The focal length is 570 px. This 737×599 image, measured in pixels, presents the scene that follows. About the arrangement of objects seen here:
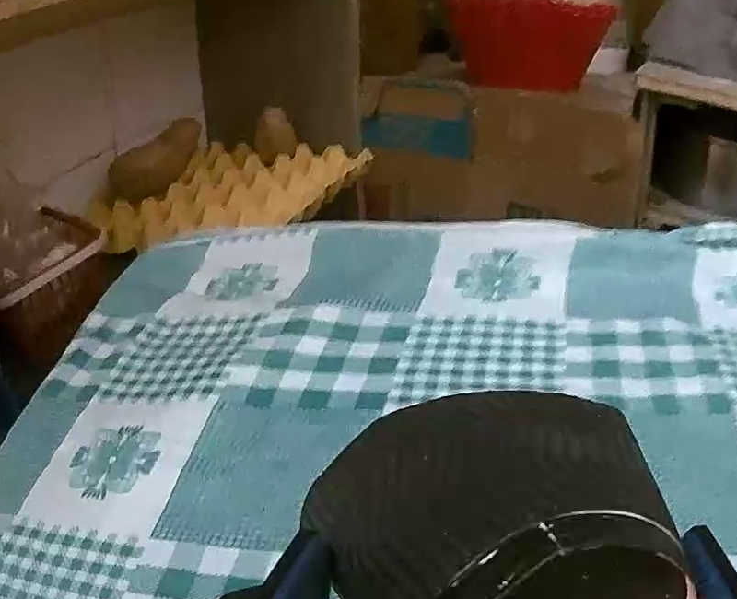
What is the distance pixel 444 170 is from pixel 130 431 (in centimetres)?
54.7

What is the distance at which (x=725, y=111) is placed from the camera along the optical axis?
70.5 centimetres

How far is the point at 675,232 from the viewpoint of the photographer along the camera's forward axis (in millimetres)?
330

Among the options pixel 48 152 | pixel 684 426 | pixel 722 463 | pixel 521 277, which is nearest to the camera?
pixel 722 463

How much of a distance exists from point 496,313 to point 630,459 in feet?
0.65

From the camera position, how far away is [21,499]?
8.68 inches

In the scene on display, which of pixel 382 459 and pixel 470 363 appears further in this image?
pixel 470 363

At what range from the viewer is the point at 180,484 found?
0.721 feet

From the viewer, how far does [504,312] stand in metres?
0.30

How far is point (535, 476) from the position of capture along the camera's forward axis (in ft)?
0.32

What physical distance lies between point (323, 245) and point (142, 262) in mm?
139

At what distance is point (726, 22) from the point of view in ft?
2.24

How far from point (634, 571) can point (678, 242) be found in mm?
303

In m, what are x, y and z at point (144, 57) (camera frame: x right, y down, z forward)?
(-0.321, -0.335, 0.692)

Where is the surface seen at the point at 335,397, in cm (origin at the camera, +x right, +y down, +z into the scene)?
(-1.5, 4.4, 25.5)

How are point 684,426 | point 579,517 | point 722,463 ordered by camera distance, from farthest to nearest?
point 684,426, point 722,463, point 579,517

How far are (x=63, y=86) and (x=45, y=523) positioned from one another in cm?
57.2

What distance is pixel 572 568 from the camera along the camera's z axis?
79 millimetres

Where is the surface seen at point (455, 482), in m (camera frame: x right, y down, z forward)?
(0.016, 0.035, 0.104)

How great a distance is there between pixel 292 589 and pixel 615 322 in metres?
0.24

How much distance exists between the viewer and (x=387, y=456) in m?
0.12

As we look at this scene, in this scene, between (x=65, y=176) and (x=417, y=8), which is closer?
(x=65, y=176)

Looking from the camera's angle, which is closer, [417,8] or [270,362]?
[270,362]
